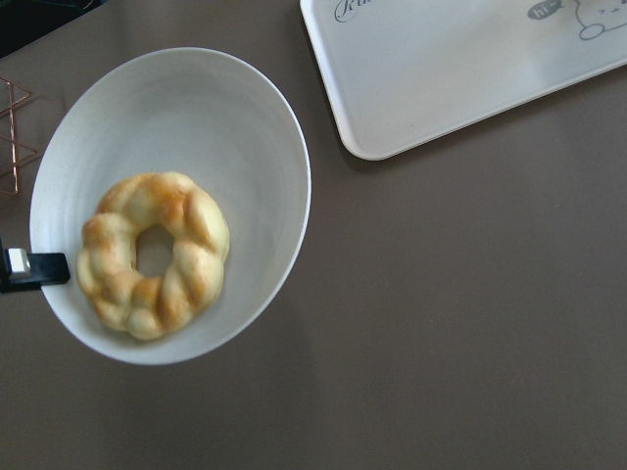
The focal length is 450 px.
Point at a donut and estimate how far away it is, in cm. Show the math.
Location: (149, 307)
Opposite edges: (85, 295), (221, 210)
Apparent span = √((221 − 85)² + (295 − 210)²) = 160 px
Physical span ≈ 7.5 cm
Depth = focal length × physical span ÷ apparent span = 450 × 7.5 ÷ 160 = 21.1 cm
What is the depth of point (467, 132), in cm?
39.6
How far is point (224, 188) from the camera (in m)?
0.22
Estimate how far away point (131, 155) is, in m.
0.24
